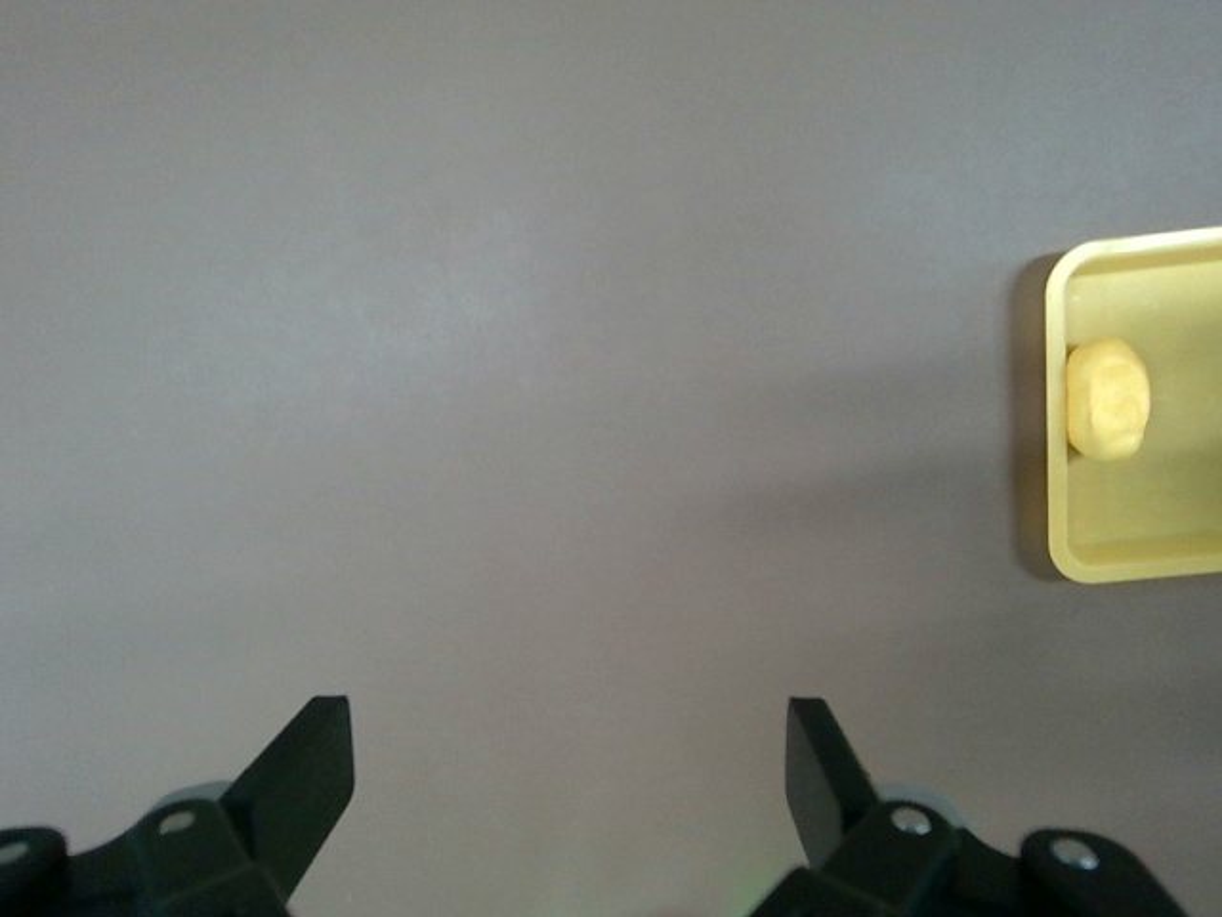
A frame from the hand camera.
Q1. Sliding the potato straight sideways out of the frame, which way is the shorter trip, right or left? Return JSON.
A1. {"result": "right"}

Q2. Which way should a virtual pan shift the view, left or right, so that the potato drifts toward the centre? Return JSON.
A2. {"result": "right"}

